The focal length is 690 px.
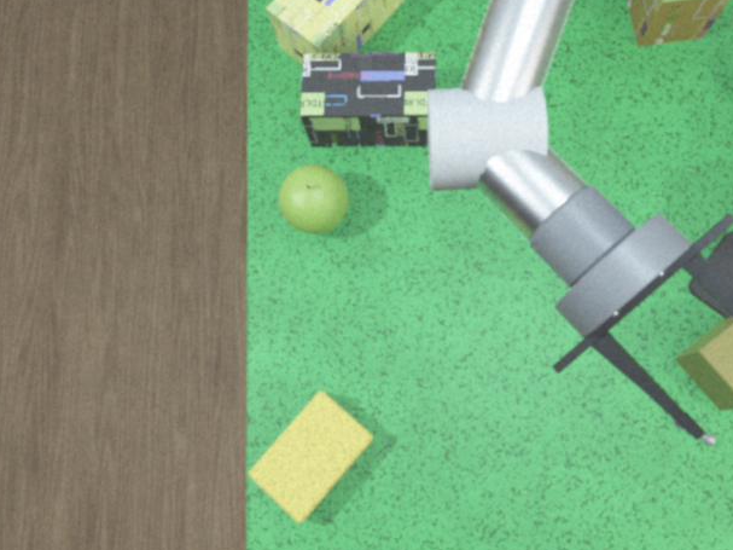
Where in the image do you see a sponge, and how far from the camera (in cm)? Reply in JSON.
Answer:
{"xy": [310, 456], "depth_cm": 60.2}

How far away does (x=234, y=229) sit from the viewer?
1.497m

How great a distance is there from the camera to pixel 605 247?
1.306 ft

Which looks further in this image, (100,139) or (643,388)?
(100,139)

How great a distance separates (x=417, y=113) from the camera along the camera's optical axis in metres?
0.623

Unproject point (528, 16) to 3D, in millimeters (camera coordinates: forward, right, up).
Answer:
(416, 98, 156)

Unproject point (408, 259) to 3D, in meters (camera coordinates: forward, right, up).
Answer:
(0.664, 0.041, 0.015)

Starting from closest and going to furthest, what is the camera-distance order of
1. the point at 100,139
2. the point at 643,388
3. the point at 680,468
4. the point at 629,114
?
the point at 643,388, the point at 680,468, the point at 629,114, the point at 100,139

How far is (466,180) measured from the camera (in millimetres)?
438

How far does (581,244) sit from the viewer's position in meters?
0.402

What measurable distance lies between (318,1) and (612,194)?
1.107ft

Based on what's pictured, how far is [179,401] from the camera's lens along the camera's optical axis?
4.653ft

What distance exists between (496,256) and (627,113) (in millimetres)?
198

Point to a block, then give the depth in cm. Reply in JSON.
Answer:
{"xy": [725, 365], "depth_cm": 56.2}

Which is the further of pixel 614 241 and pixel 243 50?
pixel 243 50

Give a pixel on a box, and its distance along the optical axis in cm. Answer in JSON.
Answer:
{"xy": [366, 98], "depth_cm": 63.0}

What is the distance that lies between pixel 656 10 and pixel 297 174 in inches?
14.44

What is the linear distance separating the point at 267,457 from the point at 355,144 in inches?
12.27

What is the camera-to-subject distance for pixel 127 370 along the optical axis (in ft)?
4.732

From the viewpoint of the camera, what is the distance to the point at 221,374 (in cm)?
142.5
